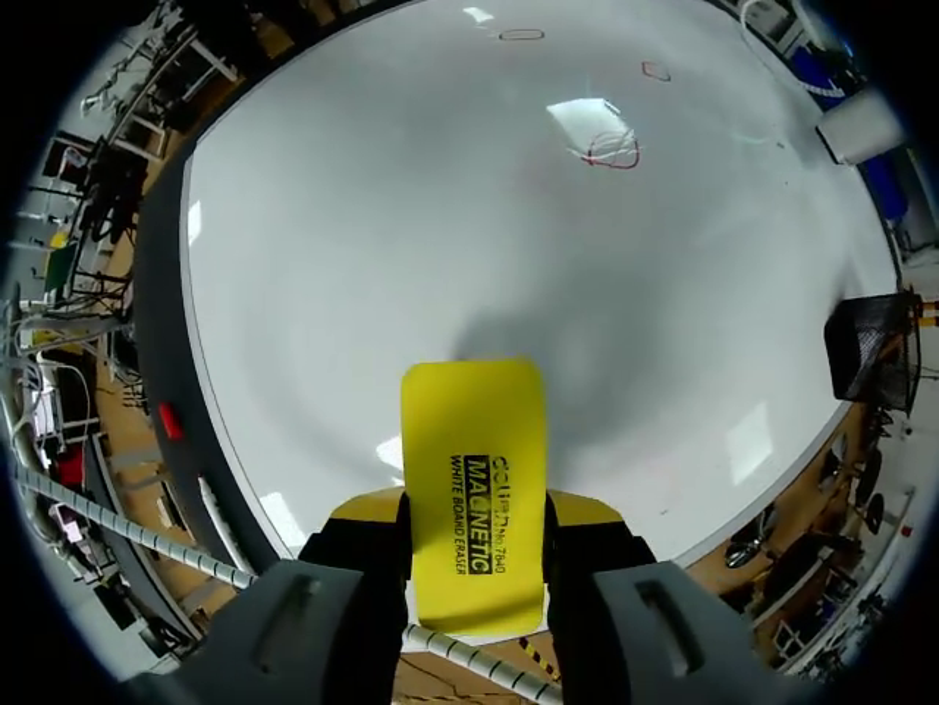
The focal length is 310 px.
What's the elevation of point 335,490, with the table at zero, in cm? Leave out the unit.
0.0
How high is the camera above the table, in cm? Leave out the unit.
15.6
